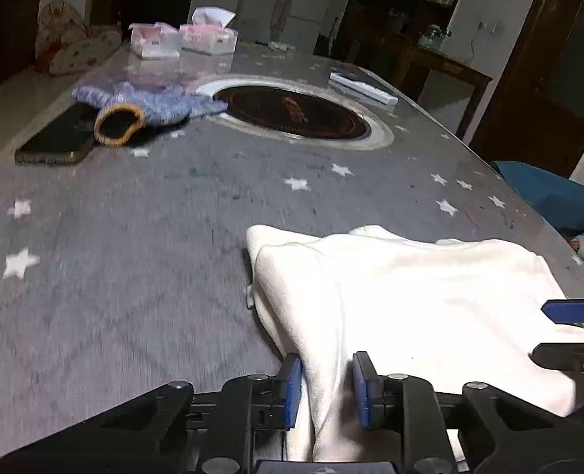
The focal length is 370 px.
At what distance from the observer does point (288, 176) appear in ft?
1.090

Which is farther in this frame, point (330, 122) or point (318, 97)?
point (318, 97)

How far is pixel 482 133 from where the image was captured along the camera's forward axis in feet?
7.434

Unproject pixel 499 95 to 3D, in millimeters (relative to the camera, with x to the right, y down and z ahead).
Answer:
(1395, -1024, 2087)

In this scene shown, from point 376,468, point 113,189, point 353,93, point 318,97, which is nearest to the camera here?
point 376,468

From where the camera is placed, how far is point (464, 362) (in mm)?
170

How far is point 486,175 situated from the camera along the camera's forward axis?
51.4 centimetres

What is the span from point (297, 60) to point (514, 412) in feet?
3.142

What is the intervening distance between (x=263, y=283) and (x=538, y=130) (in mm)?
2474

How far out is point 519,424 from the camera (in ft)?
0.213

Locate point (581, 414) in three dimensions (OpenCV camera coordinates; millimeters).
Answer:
(192, 114, 163)

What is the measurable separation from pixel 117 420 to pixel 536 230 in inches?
19.32

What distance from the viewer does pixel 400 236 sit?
29.4 centimetres

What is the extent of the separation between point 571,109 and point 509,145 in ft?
1.937

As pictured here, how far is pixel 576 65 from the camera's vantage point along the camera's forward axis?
5.138 ft

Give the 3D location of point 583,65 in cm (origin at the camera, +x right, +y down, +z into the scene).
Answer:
(172.5, -112.7, 150.8)

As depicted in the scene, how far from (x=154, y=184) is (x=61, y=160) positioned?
99mm

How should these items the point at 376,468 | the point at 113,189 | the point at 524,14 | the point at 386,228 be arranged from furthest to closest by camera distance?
the point at 524,14 → the point at 386,228 → the point at 113,189 → the point at 376,468

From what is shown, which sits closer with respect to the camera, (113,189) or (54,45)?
(113,189)

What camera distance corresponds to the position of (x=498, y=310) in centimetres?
21.6

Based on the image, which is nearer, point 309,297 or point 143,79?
point 309,297

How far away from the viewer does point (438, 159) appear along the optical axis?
0.498 m

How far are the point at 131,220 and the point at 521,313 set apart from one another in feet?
0.925
